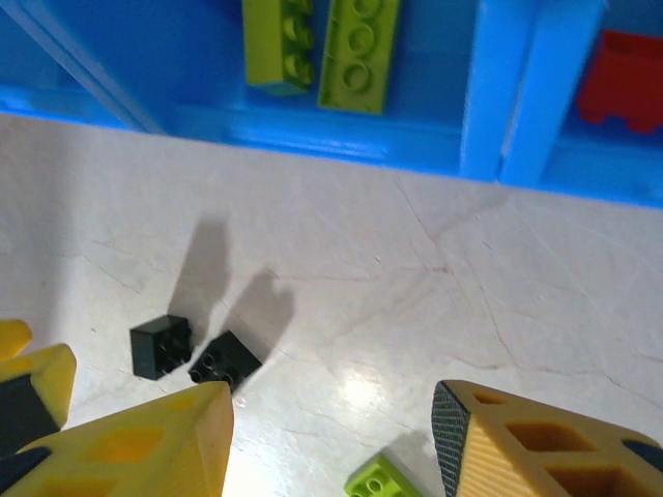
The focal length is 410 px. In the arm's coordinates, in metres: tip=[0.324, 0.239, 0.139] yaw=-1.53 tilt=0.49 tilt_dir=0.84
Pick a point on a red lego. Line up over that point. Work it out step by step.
Red lego: pixel (623, 87)
Going straight down, the gripper lands at: (420, 289)
Error right in the image: about 0.075 m
Error up in the image: about 0.084 m
Image right, in the arm's axes = (cos(yaw), sin(yaw)) = (cos(-1.53), sin(-1.53)) = (0.041, -0.999)
Image up, in the arm's axes = (-sin(yaw), cos(yaw)) = (0.999, 0.041)
Move = error right * image right + error up * image up = 0.075 * (0.041, -0.999) + 0.084 * (0.999, 0.041) = (0.087, -0.071) m
Goal = tip + move = (0.324, 0.239) + (0.087, -0.071) = (0.411, 0.168) m
Length of the move = sqrt(0.087^2 + (-0.071)^2) = 0.112 m
Lined up before moving (within 0.02 m)? 0.112 >= 0.02, so no
